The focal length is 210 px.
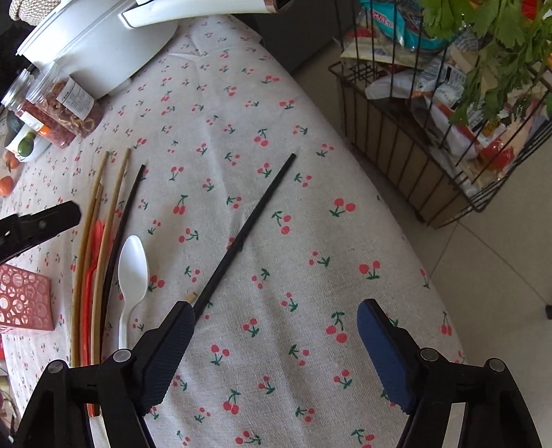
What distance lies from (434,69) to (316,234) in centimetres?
21.5

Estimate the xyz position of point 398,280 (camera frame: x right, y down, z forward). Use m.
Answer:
(0.076, 0.030, 0.147)

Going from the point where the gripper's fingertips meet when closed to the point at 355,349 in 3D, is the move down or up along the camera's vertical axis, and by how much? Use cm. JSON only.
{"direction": "down", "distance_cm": 3.4}

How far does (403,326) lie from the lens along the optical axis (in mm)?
136

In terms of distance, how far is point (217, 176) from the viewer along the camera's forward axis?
19.9cm

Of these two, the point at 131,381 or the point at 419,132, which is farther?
the point at 419,132

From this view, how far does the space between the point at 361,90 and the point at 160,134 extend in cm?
27.8

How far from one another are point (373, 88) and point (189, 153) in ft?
0.828

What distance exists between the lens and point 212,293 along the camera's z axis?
170 mm

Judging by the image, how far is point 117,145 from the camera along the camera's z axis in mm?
245

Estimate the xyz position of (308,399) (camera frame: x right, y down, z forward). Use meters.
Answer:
(0.019, 0.104, 0.133)

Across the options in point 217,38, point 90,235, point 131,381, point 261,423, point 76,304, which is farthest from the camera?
point 217,38

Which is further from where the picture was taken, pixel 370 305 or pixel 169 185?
pixel 169 185

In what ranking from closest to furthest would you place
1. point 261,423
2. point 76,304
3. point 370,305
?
point 370,305 → point 261,423 → point 76,304

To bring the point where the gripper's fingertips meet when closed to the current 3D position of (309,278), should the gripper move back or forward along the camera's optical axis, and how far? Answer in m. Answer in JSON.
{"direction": "forward", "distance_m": 0.029}

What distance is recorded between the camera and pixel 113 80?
0.256 m

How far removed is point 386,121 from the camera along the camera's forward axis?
317 mm

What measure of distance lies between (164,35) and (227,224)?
31.8 centimetres

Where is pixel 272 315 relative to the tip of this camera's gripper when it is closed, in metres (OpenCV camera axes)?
(-0.005, 0.017, 0.028)

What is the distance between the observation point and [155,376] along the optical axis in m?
0.069

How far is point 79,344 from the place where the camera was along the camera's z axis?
0.169m

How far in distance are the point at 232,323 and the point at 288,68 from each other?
64.1 centimetres

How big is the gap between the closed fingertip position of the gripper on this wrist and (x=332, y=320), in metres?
0.040

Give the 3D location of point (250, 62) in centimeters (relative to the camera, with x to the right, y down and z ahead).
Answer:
(-3.0, -18.8, 23.9)

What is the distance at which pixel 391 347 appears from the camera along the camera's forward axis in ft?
0.251

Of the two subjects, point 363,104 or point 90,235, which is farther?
point 363,104
